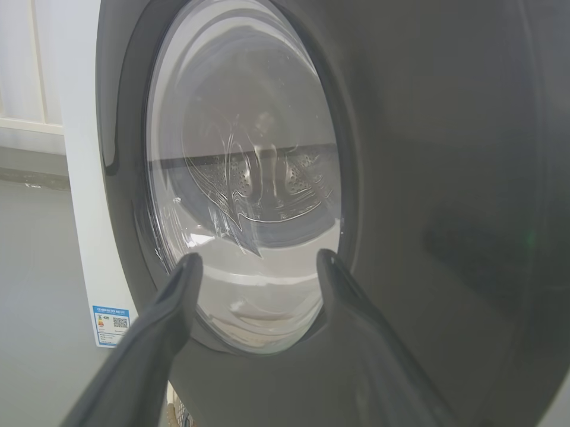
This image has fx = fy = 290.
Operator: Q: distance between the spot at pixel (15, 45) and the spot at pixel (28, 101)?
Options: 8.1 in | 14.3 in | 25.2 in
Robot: 8.1 in
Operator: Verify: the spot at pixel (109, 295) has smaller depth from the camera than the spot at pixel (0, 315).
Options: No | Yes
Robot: Yes
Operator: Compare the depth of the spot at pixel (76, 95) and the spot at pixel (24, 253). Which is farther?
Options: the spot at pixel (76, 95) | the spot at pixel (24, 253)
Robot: the spot at pixel (24, 253)
